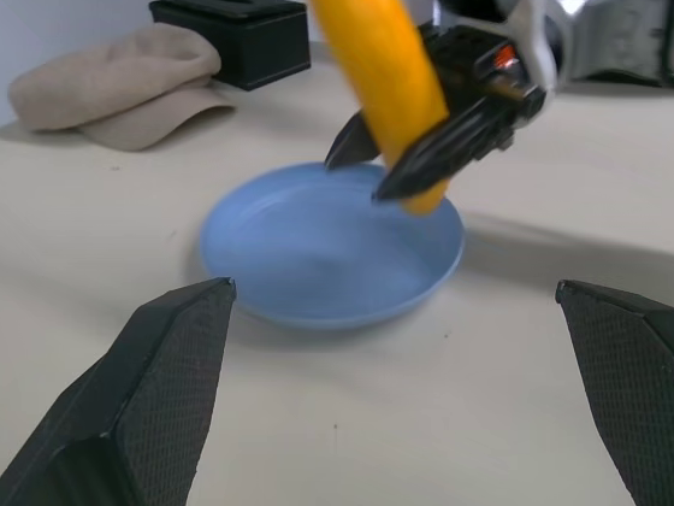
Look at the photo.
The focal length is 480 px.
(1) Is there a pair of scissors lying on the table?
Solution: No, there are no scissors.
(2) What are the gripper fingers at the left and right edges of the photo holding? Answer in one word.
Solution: Nothing
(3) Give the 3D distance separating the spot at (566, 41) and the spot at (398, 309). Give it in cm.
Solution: It's about 17.1 cm.
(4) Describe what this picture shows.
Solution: A black robot gripper holds a long yellow object over a blue plate on a white table, with a beige cap and a black box behind and another pair of dark gripper fingers in the foreground.
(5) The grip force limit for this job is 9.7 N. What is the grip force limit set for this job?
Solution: The grip force limit is 9.7 N.
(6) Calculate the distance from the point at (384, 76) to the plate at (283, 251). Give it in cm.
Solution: It comes to 17.3 cm.
